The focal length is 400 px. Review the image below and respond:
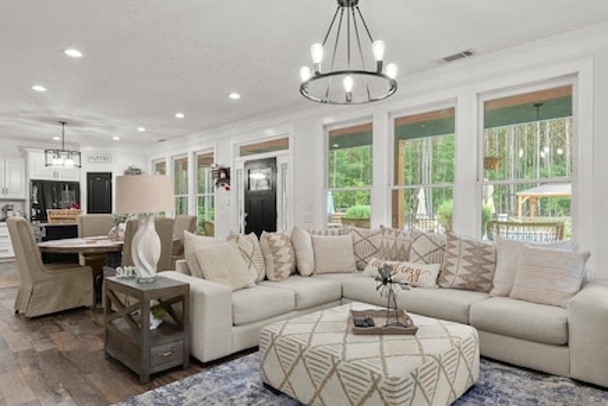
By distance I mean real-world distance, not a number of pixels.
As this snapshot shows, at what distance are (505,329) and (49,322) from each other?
4251 millimetres

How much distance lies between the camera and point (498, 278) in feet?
10.6

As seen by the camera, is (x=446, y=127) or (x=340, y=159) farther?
(x=340, y=159)

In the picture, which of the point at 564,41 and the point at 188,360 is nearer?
the point at 188,360

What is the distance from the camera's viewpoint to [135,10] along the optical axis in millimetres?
3172

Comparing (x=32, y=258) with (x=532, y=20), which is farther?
(x=32, y=258)

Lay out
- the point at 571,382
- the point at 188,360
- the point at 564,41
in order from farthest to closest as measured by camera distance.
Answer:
the point at 564,41
the point at 188,360
the point at 571,382

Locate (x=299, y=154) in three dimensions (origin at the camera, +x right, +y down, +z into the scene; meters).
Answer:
(-0.06, -0.70, 5.88)

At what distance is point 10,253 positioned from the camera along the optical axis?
28.5 feet

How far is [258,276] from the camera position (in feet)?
12.4

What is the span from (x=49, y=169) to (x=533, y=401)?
970 centimetres

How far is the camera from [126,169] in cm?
936

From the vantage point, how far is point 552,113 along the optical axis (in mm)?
3665

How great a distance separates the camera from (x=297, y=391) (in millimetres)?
2223

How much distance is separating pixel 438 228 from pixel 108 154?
7.89 meters

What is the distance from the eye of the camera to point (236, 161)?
7.19m

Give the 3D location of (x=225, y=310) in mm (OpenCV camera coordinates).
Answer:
(-595, 828, 3009)

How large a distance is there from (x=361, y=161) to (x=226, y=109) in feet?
7.58

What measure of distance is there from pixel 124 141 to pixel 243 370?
734cm

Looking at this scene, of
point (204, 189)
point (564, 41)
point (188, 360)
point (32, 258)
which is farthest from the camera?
point (204, 189)

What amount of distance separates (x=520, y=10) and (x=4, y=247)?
9861 mm

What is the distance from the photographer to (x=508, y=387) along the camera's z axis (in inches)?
96.4

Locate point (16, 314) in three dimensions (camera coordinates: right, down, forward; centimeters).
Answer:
(-311, 122, 436)
